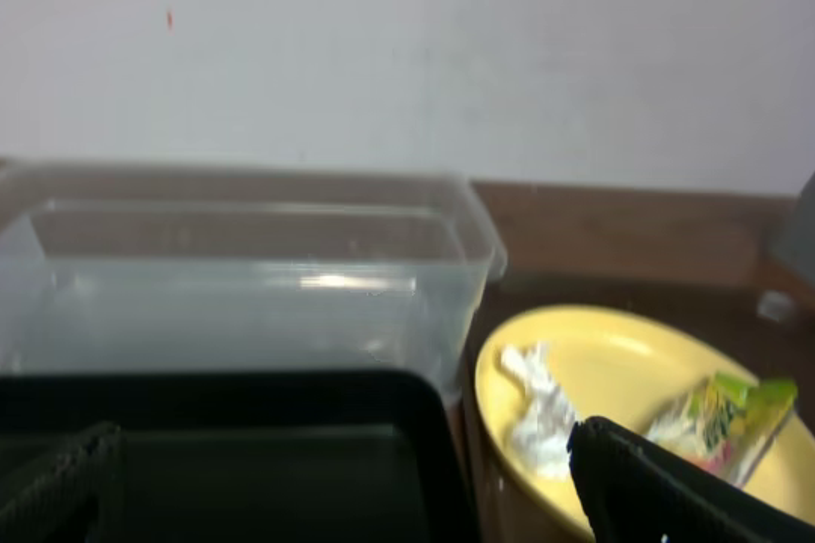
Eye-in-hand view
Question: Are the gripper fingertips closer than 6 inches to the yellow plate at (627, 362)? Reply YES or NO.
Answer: NO

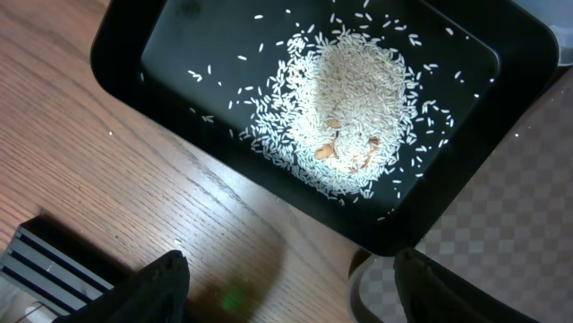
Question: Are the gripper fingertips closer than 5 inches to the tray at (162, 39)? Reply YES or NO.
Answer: NO

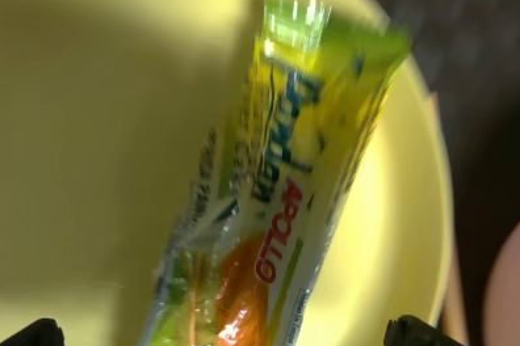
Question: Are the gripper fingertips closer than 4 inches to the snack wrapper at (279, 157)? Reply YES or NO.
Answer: YES

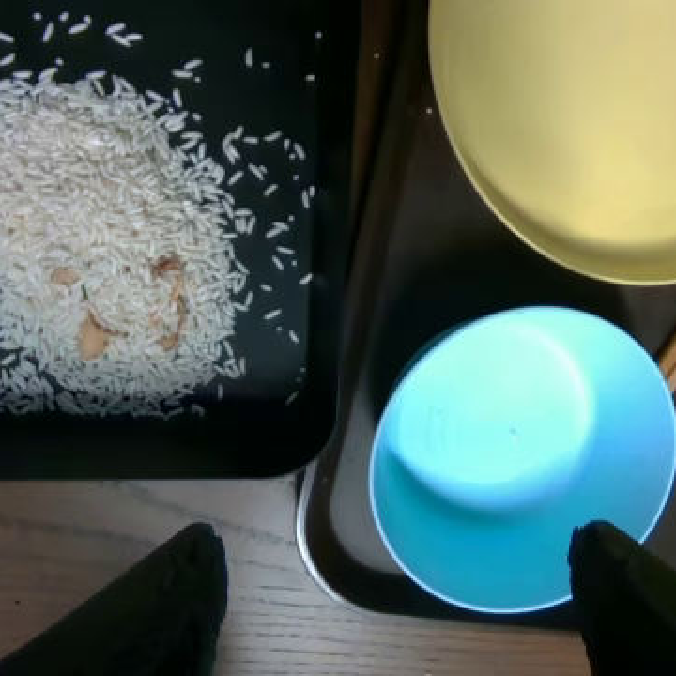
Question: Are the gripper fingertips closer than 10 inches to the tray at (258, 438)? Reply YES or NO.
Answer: YES

